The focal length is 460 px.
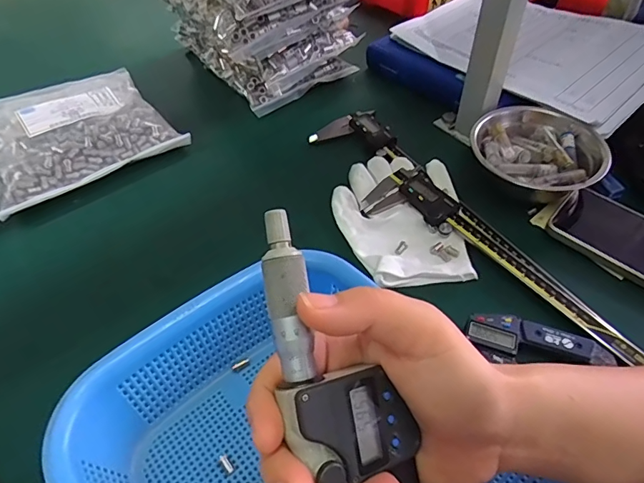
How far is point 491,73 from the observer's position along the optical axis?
0.45 metres

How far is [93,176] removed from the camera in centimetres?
48.7

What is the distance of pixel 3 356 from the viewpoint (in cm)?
38.5

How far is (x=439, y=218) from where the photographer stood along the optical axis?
1.360ft

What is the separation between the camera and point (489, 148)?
0.45 m

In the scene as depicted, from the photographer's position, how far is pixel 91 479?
253mm

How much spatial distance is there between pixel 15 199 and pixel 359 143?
34.6cm

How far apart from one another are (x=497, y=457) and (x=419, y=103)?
0.46 m

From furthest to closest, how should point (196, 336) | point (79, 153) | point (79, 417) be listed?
point (79, 153)
point (196, 336)
point (79, 417)

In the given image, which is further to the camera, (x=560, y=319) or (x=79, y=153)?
(x=79, y=153)

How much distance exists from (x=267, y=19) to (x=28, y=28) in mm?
443

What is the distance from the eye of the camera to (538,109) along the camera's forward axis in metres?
0.48

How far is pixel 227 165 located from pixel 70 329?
225 millimetres

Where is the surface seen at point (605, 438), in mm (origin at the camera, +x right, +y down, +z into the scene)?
(124, 86, 191)

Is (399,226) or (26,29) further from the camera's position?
(26,29)

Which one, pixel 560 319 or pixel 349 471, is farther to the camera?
pixel 560 319

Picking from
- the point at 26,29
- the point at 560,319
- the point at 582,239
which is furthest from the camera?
the point at 26,29

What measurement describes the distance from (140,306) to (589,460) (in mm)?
350

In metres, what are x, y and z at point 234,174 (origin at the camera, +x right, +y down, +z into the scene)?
(-0.094, -0.073, 0.502)

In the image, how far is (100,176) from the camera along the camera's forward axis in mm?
492

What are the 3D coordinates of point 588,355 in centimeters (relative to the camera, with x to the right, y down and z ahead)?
(19.9, 8.5, 32.7)

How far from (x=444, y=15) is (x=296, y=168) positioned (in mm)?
312

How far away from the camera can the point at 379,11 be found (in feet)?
2.37
